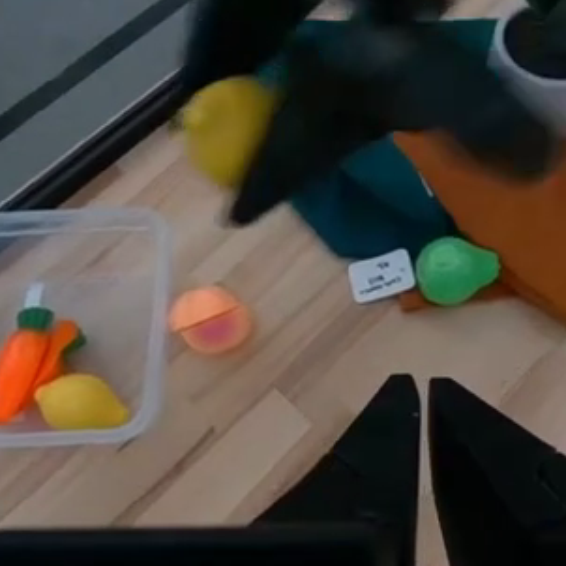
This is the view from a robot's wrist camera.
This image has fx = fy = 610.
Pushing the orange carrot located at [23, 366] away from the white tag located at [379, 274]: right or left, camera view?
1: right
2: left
2
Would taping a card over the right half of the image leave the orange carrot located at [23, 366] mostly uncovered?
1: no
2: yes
2
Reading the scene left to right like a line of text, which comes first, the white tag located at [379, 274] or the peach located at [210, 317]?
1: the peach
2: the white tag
1
